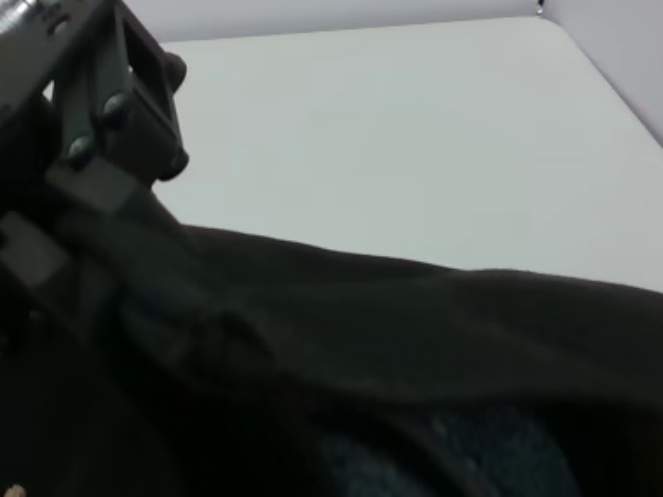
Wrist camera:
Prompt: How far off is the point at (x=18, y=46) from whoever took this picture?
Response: Close to 0.240 meters.

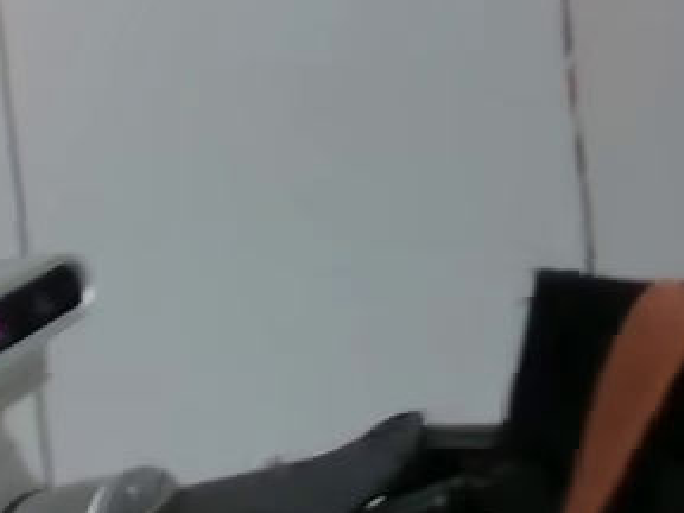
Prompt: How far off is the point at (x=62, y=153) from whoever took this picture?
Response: Close to 0.907 meters.

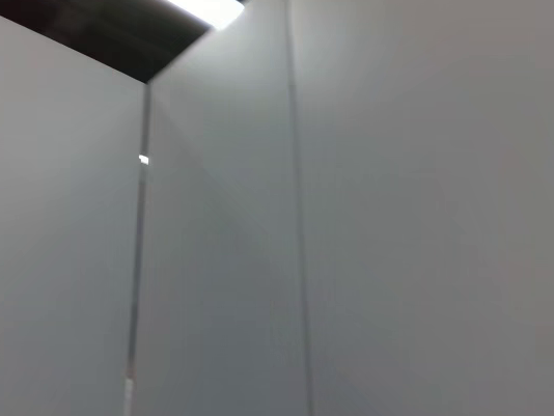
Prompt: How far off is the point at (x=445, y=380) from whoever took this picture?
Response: Close to 0.566 meters.

